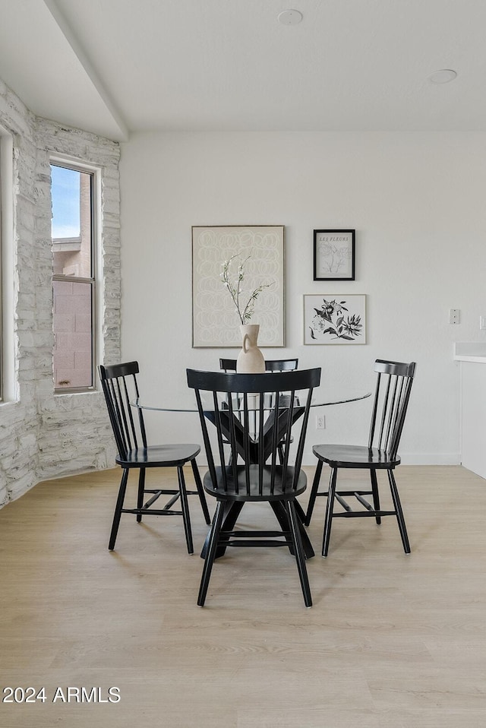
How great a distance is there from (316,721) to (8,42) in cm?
327

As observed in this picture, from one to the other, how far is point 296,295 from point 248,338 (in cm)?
158

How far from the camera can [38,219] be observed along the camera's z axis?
3561 mm

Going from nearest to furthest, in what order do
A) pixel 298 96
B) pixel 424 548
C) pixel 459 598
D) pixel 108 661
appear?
pixel 108 661
pixel 459 598
pixel 424 548
pixel 298 96

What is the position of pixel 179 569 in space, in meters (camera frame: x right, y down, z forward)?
(-0.28, 0.92, 2.26)

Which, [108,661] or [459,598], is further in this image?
[459,598]

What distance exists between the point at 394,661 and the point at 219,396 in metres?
1.51

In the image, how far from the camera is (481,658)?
1.61 m

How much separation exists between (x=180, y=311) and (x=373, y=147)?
80.3 inches

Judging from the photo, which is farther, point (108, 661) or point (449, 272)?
point (449, 272)

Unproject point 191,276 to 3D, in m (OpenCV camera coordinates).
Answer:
(-0.41, -0.70, 4.08)

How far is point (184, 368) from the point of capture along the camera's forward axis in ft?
13.5

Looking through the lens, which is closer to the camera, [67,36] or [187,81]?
[67,36]

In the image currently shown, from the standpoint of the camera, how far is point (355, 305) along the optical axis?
408cm

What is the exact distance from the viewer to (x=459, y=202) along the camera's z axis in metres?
4.07

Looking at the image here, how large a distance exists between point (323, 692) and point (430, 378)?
307 centimetres

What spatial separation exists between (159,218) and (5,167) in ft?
3.92

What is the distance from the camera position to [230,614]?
1881mm

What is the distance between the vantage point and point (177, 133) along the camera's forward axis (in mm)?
4059

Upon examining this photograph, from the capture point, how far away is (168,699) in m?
1.44

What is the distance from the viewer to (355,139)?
4062mm

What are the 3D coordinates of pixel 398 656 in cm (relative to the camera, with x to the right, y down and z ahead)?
(50, 94, 162)

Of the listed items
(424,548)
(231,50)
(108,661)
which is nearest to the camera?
(108,661)
